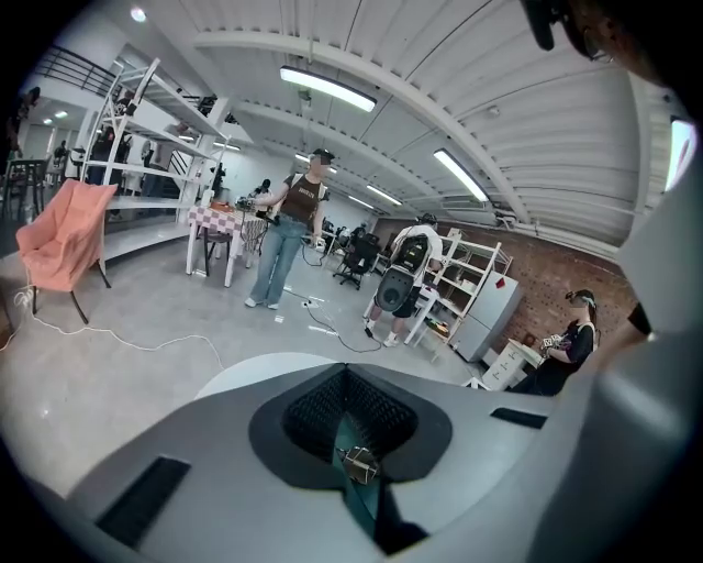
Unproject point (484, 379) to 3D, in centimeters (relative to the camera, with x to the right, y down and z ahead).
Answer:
(201.2, 142.9, 179.7)

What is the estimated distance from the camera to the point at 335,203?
4.789 metres

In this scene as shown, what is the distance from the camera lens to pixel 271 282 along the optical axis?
5.257ft

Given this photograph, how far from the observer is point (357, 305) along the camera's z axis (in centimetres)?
271.3

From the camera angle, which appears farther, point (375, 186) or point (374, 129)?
point (375, 186)

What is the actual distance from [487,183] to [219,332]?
4.180 meters

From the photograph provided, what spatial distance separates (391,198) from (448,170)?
2.124m

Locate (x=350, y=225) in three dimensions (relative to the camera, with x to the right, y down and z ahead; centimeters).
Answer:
(11.8, -177.4, 505.4)

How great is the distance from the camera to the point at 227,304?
4.664 ft

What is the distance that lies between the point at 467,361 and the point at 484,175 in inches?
121.14

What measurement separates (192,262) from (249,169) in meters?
4.443

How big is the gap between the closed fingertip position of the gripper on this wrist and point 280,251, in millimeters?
1596

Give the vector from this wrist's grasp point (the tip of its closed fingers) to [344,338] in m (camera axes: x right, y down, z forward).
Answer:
(-0.039, 0.555, 1.637)

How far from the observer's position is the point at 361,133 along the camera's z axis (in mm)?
2488

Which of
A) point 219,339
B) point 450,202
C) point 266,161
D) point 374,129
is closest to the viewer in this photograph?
point 219,339

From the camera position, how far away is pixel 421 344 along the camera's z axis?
2269 millimetres

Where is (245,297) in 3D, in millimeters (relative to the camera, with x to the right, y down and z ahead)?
(-1113, 167, 1648)

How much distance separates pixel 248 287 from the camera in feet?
6.030

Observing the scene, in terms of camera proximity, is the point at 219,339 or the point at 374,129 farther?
the point at 374,129

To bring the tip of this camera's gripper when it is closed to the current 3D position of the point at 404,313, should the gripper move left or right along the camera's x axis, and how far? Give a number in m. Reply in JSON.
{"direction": "right", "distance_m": 0.657}

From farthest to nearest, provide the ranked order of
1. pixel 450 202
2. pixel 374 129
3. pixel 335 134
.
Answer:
pixel 450 202, pixel 335 134, pixel 374 129

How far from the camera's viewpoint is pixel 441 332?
6.123 feet

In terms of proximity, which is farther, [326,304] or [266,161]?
[266,161]

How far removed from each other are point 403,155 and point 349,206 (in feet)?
7.805

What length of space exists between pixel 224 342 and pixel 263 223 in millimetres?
1712

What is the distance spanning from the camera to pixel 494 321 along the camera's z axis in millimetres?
1991

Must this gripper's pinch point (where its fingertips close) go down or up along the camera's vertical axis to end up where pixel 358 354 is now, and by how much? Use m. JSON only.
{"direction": "down", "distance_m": 0.672}
